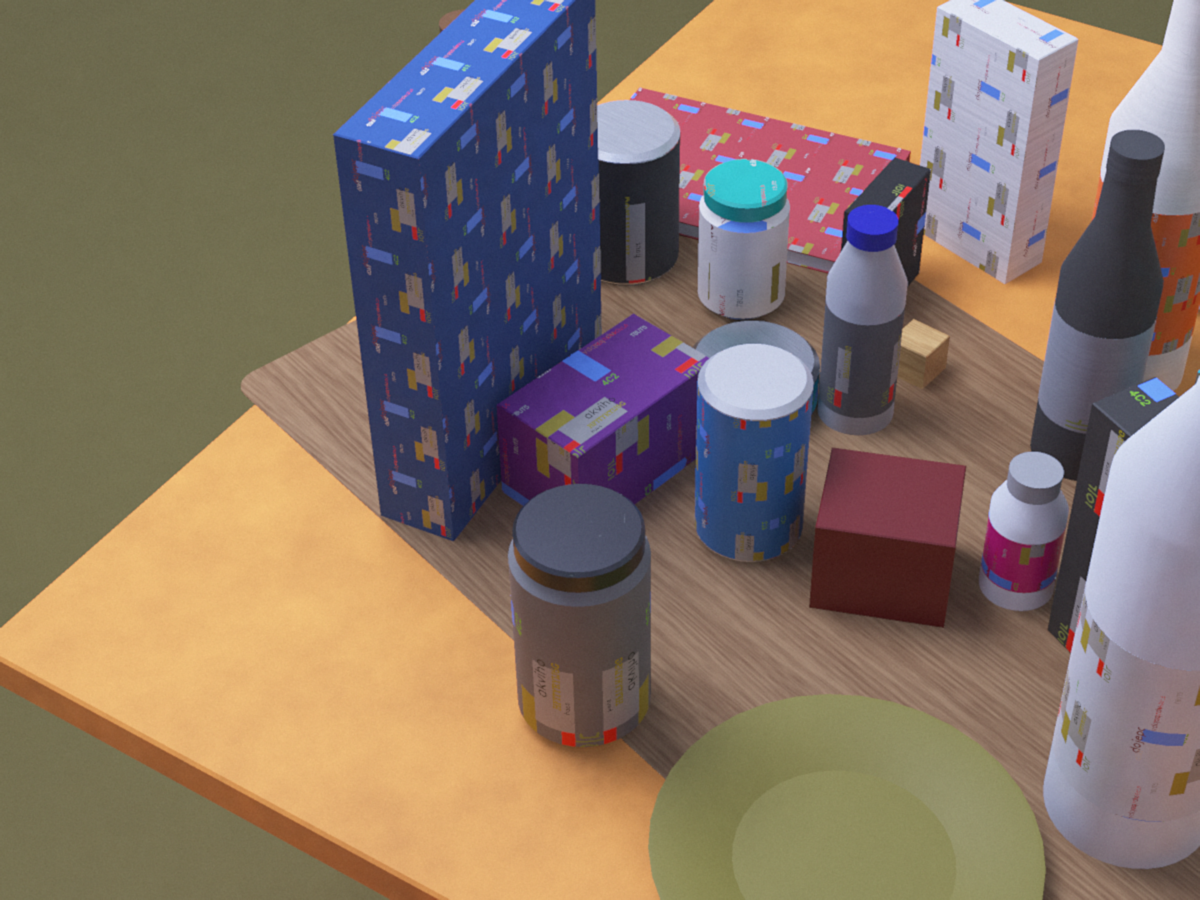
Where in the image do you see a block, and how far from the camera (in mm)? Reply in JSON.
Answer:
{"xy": [922, 354], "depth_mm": 1309}

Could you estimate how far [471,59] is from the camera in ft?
3.636

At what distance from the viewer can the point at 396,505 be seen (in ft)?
4.042

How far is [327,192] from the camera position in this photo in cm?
257.7

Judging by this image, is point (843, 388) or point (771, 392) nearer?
point (771, 392)

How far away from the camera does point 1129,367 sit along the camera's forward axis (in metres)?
1.200

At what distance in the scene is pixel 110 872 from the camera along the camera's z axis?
1807 mm

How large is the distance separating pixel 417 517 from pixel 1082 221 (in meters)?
0.556

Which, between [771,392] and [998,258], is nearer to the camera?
[771,392]

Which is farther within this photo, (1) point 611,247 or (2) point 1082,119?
(2) point 1082,119

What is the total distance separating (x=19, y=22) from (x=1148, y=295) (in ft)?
7.043

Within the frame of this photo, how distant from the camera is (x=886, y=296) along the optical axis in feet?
4.011

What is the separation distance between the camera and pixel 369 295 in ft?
3.684

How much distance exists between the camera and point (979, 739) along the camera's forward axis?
43.68 inches

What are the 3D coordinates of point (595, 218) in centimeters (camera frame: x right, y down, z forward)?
(-0.3, -14.7, 128.0)

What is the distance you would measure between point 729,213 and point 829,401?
0.143 meters

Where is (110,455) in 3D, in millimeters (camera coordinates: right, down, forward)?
(-538, 6, 2216)

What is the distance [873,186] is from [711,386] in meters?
0.269

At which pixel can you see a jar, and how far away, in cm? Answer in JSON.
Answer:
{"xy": [581, 614], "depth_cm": 103.1}
